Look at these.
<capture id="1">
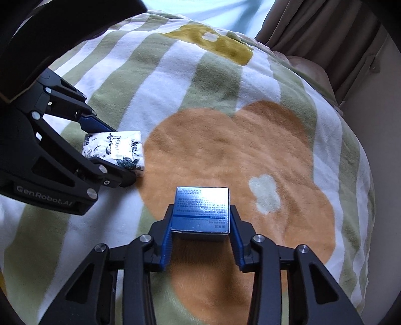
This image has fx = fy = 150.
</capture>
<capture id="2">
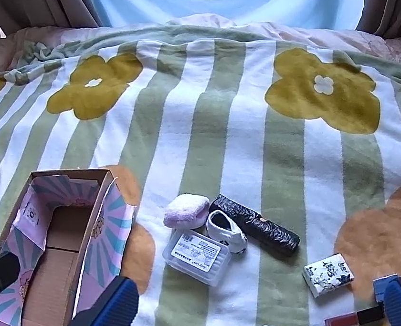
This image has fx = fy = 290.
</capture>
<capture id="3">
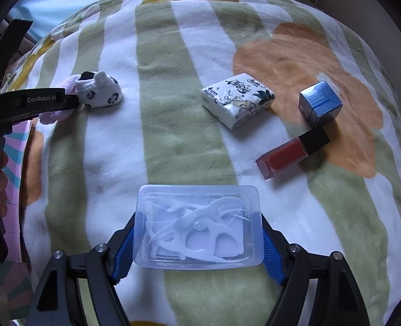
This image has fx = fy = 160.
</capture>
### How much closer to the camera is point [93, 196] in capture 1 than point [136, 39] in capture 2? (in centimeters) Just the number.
69.5

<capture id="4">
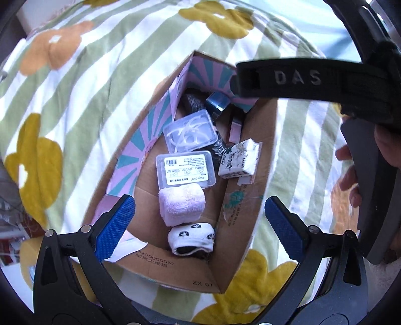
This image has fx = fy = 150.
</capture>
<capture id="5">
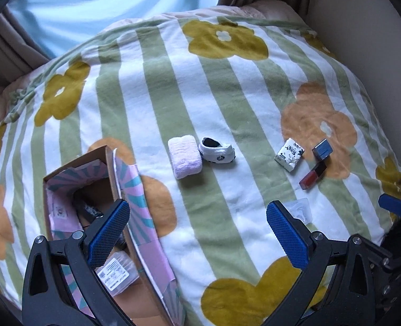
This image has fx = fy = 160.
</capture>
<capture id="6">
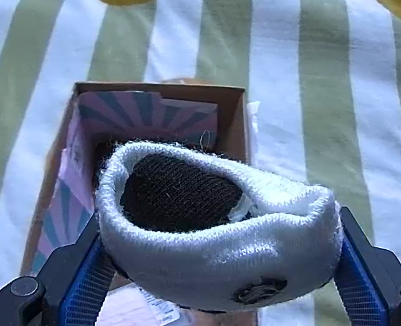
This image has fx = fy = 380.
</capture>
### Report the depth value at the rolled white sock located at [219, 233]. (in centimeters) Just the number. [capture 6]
8.4

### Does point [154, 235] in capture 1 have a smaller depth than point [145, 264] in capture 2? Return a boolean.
True

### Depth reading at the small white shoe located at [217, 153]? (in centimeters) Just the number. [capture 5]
28.4

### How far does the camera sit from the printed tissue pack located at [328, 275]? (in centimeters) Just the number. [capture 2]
34.9

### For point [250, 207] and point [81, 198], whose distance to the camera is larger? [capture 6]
point [81, 198]

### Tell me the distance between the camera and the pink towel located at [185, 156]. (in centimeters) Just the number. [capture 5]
27.6

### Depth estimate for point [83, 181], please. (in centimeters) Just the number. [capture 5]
26.2

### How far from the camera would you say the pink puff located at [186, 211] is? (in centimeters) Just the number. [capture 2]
40.9

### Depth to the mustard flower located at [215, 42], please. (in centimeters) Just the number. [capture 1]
27.8

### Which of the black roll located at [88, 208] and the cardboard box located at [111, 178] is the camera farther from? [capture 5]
black roll

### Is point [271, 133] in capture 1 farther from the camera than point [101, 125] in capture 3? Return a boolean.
True

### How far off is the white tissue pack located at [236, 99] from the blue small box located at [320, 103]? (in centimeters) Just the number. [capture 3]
8.6

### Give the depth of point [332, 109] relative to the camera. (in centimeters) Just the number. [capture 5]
34.0

